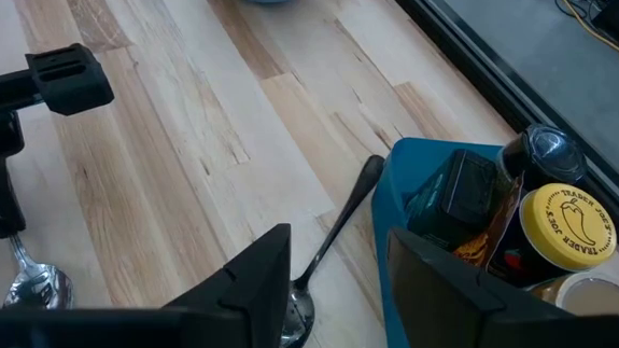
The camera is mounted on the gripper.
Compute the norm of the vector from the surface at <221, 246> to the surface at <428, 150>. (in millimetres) 171 millimetres.
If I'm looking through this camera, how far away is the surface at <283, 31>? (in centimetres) 38.8 centimetres.
